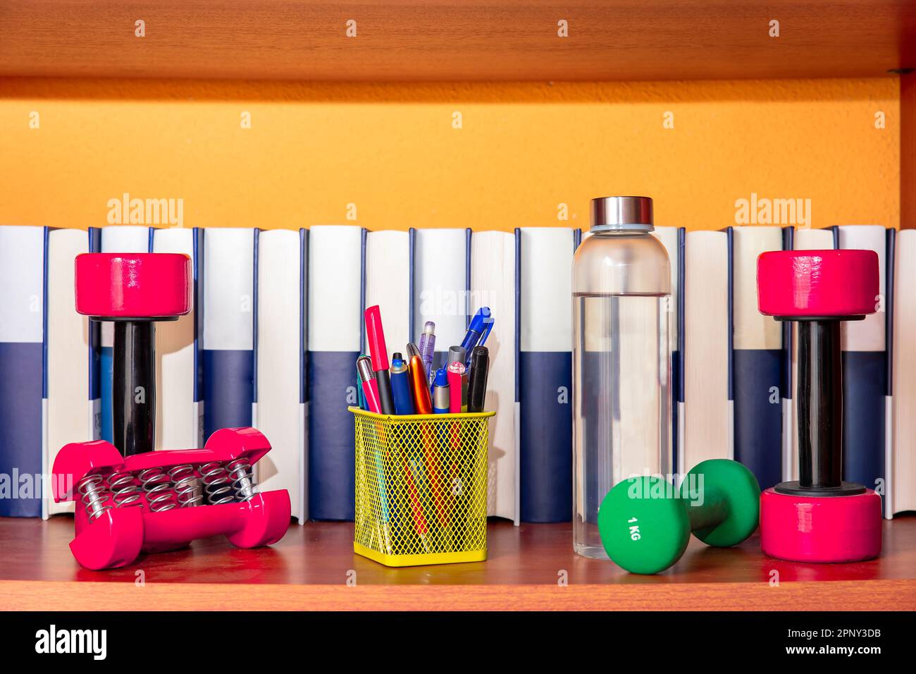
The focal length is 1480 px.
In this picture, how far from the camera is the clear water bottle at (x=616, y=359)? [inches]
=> 40.4 inches
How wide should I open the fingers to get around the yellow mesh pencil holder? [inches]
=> 3.4 inches
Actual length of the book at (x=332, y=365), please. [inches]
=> 8.5 inches
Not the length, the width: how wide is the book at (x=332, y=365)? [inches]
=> 1.3 inches
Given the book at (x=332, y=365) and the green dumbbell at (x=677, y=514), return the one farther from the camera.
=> the book
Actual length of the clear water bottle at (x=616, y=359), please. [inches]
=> 9.8 inches
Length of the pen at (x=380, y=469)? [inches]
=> 5.2 inches
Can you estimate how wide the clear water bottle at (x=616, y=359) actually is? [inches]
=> 2.6 inches
